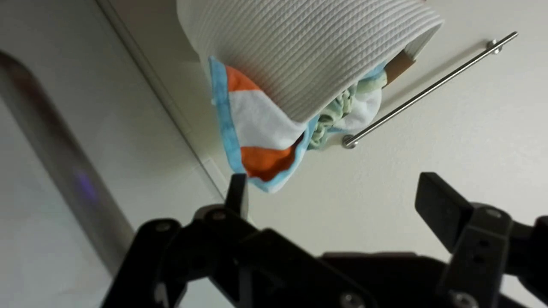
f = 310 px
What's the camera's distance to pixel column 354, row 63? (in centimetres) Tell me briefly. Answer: Pixel column 354, row 63 sits 41.6 cm from the camera.
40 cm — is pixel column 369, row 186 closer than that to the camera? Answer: No.
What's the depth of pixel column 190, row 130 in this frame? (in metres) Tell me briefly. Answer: Measured from the camera, pixel column 190, row 130 is 0.990 m away.
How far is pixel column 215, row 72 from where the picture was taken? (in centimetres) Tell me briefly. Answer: The camera sees pixel column 215, row 72 at a depth of 46.7 cm.
